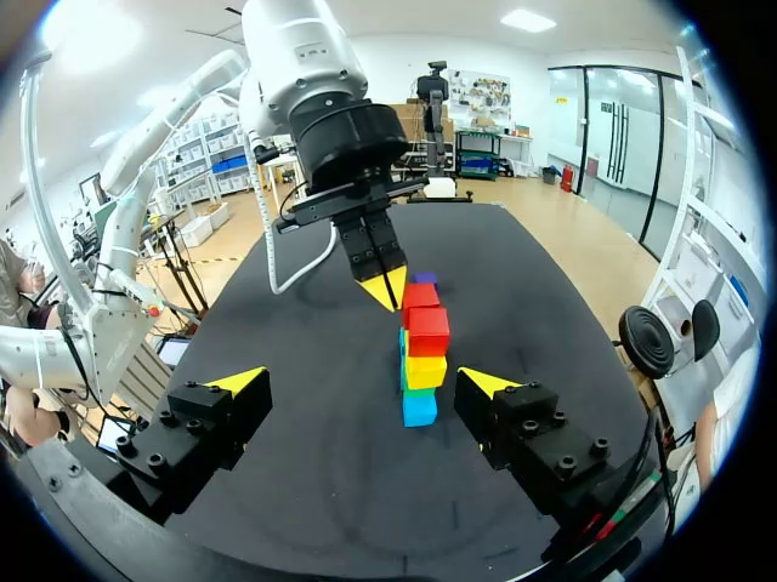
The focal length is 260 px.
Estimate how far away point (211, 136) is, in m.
3.54
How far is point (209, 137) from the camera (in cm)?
355.3
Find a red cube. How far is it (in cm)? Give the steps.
Location: (427, 330)
Opposite edges: (428, 308), (428, 357)
Size in the image = 357 − 308 = 49 px
True size ≈ 3.9 cm
Depth = focal length × true size ÷ size in the image = 260 × 3.9 ÷ 49 = 20.7 cm
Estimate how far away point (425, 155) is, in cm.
344.5
